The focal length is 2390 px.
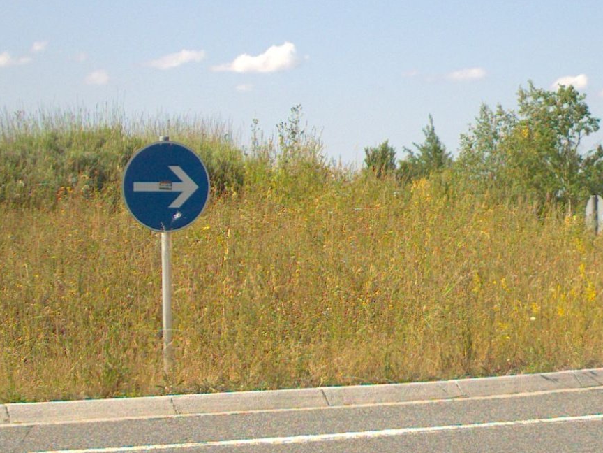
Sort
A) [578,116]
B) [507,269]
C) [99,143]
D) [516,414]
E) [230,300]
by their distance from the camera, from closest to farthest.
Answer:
1. [516,414]
2. [230,300]
3. [507,269]
4. [99,143]
5. [578,116]

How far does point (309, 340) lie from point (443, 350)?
192 centimetres

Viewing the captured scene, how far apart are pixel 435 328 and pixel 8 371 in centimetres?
386

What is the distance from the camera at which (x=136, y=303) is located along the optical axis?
57.7 ft

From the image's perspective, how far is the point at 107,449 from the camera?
510 inches

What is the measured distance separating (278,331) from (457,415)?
8.44ft

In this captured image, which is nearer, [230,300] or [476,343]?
[476,343]

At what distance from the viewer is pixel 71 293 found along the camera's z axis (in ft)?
58.0

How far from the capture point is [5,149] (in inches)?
874

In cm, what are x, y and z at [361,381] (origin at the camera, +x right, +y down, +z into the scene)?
(39, 99, 1536)

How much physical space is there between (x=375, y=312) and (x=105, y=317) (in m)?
2.29

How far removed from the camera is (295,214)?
22681 millimetres

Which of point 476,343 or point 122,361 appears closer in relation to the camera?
point 122,361

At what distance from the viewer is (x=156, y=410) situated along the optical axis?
14128mm

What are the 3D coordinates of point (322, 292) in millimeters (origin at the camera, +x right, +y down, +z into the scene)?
(161, 505, 18364)

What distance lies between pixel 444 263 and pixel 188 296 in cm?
287

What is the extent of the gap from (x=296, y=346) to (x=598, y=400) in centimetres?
212

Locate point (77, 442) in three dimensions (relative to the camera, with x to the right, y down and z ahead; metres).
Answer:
(-1.21, 1.16, 13.03)

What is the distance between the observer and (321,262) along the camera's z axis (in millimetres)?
19266

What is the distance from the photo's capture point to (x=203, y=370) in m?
15.4

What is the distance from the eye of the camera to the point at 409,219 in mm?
23761

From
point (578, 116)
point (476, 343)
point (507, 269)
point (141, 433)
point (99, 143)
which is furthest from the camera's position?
point (578, 116)

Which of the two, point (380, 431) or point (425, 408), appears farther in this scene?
point (425, 408)
